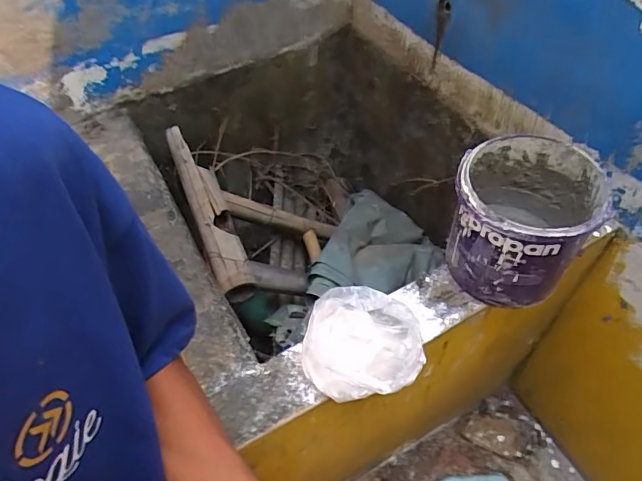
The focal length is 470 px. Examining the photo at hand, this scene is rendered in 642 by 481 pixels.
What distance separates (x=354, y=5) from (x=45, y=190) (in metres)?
1.141

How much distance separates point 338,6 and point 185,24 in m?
0.386

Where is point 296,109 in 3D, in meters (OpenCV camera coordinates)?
(-0.072, -0.377, 1.351)

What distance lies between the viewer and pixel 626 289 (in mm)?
825

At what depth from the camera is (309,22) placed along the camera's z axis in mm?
1168

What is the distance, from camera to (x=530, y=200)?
28.94 inches

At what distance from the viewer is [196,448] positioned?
15.14 inches

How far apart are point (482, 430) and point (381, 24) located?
1.082m

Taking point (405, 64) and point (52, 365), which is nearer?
point (52, 365)

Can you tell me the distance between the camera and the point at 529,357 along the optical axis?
1144mm

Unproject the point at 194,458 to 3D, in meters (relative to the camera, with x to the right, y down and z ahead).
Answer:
(-0.103, 0.177, 0.381)

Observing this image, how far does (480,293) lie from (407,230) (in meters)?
0.524

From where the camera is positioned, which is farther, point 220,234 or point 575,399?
point 575,399

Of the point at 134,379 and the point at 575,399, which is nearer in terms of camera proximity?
the point at 134,379

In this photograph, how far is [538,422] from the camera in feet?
4.158

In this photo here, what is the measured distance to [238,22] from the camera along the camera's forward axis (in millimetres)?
1092

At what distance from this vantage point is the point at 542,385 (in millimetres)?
1172

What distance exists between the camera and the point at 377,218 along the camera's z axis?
47.29 inches

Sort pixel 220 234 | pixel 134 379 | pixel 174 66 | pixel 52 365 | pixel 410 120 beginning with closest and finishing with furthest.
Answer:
pixel 52 365, pixel 134 379, pixel 220 234, pixel 174 66, pixel 410 120

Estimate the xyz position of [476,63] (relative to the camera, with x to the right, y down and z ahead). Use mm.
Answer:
(328, -373, 988)

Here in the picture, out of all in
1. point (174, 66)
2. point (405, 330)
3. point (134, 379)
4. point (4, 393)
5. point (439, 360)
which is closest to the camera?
point (4, 393)

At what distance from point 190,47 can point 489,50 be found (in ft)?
2.142

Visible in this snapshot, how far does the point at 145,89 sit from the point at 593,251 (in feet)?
3.281
